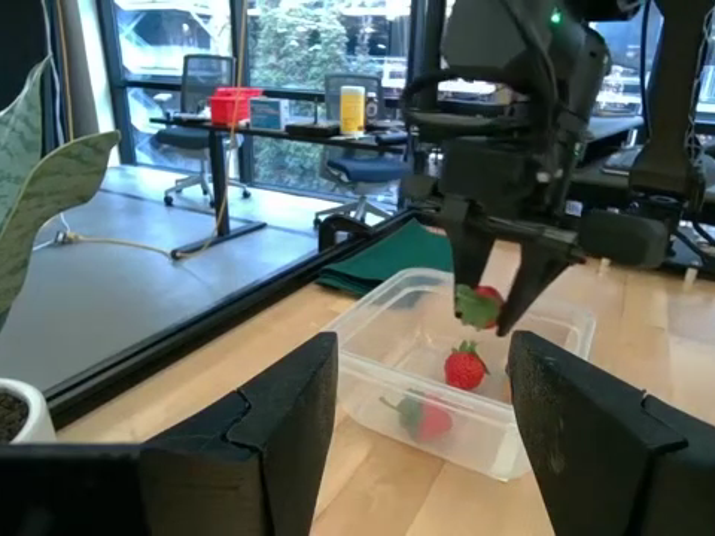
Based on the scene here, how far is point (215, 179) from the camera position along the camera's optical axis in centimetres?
286.6

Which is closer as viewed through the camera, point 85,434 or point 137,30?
point 85,434

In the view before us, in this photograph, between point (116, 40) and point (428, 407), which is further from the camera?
point (116, 40)

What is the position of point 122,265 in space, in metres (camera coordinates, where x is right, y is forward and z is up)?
(-1.179, 2.485, 0.011)

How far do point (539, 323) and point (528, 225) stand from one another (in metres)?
0.12

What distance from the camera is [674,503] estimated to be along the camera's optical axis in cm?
5.1

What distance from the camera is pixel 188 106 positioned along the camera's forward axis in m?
3.51

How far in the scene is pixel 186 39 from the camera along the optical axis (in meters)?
3.54

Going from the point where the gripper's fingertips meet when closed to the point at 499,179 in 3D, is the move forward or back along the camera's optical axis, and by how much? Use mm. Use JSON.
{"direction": "forward", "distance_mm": 174}

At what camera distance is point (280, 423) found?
68 millimetres

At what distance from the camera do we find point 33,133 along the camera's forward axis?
23.9 cm

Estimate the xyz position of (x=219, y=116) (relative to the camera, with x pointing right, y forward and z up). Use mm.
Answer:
(-617, 2204, 680)

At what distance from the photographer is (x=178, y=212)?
10.954 feet

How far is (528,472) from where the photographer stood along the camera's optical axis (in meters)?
0.31

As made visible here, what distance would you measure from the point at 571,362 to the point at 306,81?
3.55 meters

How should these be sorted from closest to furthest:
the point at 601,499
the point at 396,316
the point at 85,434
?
1. the point at 601,499
2. the point at 85,434
3. the point at 396,316

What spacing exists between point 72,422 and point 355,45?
3.24m

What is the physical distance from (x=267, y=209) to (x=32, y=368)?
2.00 m

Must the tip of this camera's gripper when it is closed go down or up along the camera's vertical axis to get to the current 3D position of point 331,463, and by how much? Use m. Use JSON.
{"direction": "down", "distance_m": 0.109}

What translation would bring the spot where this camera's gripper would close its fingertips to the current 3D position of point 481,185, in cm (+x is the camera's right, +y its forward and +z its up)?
(6.0, 18.3, 7.1)

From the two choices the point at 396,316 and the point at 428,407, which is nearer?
the point at 428,407

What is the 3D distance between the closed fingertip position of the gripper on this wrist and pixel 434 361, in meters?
0.33

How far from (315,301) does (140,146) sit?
3.79 meters

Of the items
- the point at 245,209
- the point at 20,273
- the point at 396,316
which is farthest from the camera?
the point at 245,209

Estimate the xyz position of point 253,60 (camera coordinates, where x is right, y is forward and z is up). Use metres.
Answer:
(-0.728, 3.453, 1.470)

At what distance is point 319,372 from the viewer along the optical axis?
8.7cm

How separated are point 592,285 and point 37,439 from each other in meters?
0.59
